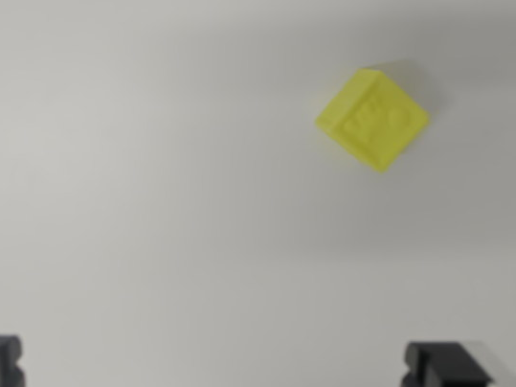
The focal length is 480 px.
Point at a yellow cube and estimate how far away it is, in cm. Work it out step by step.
Pixel: (374, 120)
Edge pixels: (340, 90), (405, 148)
Span in the image = √((405 - 340)² + (148 - 90)²) = 87 px
Physical span ≈ 6.7 cm
Depth = focal length × physical span / span in the image = 480 × 6.7 / 87 = 37.0 cm
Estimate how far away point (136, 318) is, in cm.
46.4
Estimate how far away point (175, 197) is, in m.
0.43
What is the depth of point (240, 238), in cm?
43.9
